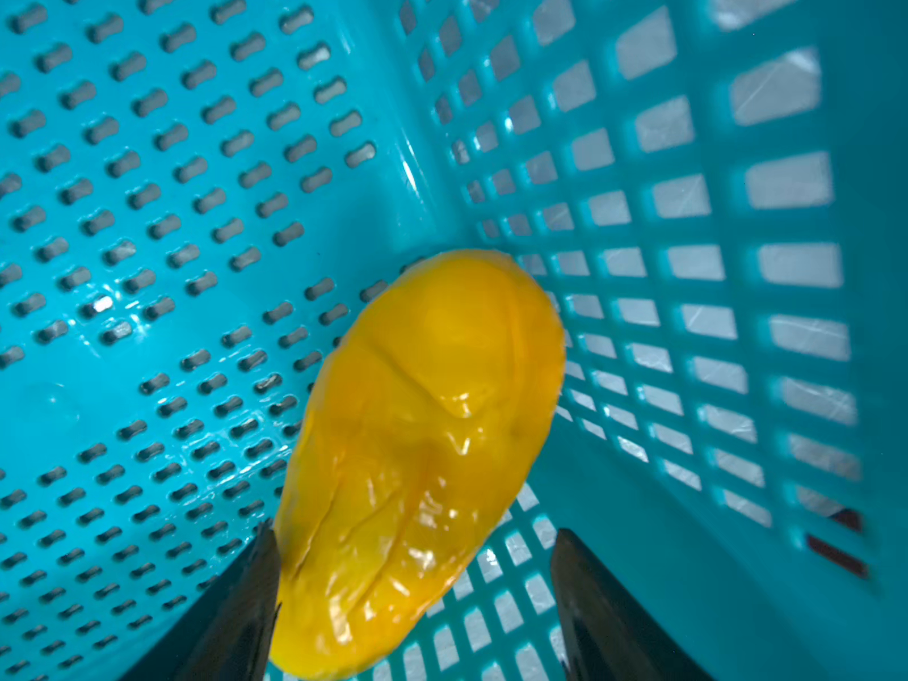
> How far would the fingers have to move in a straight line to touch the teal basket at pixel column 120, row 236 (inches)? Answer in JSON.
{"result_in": 4.6}
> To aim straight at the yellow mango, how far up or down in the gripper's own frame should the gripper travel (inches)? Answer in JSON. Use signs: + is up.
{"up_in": 1.0}
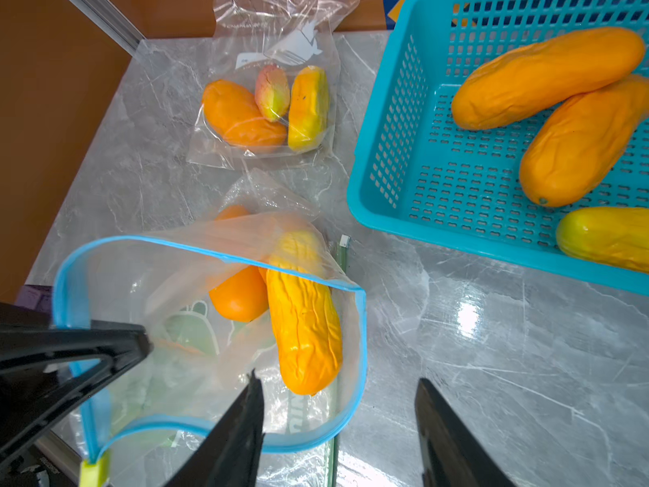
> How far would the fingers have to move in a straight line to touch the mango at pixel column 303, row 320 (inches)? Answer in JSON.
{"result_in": 4.3}
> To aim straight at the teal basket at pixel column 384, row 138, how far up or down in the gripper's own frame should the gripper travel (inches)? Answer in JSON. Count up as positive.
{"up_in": 1.9}
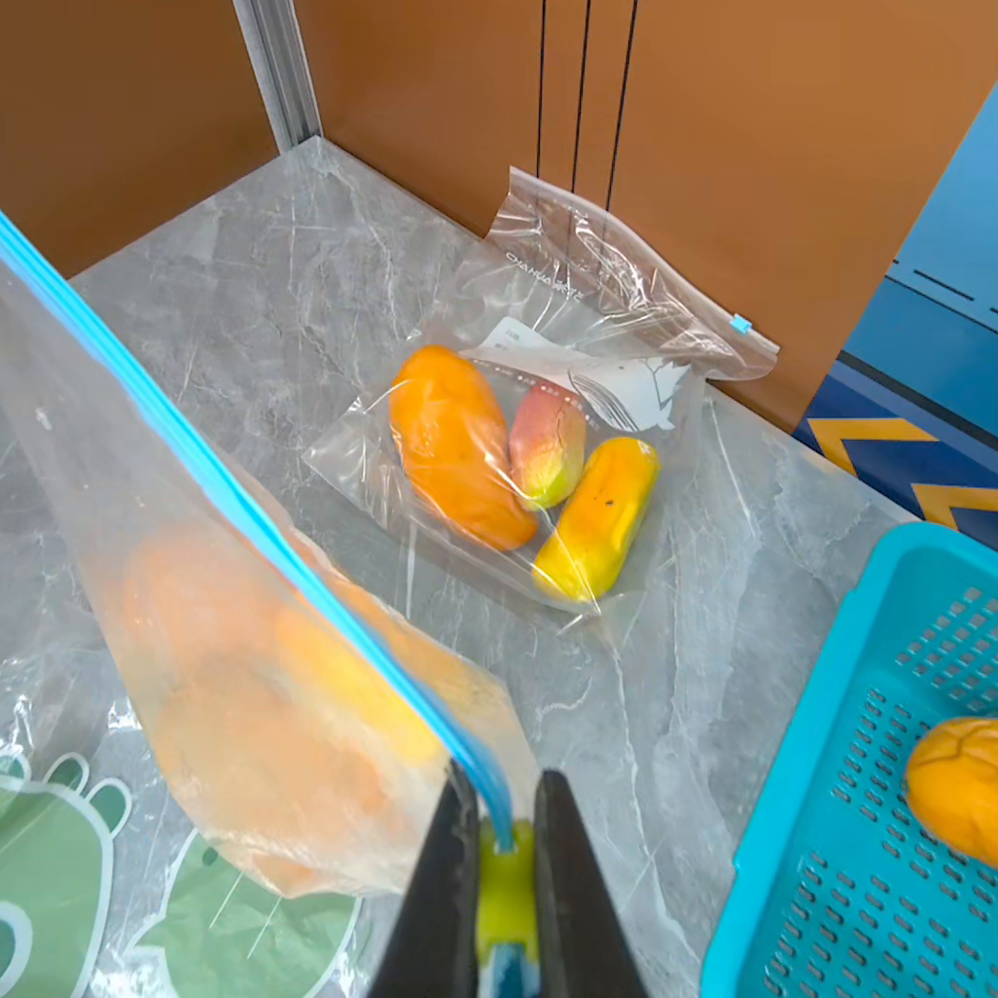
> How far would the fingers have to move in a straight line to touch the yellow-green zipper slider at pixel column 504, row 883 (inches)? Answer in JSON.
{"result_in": 0.5}
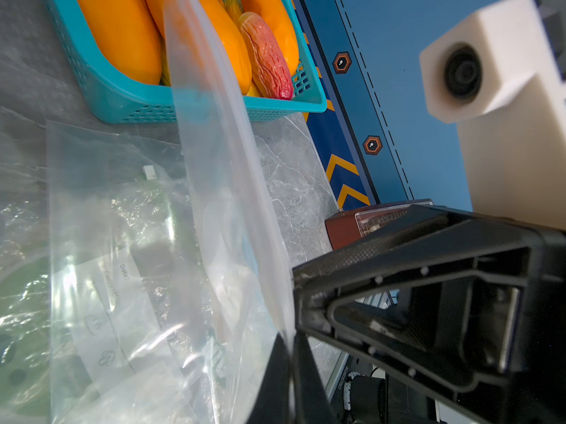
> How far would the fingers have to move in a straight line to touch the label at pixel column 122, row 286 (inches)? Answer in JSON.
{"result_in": 7.5}
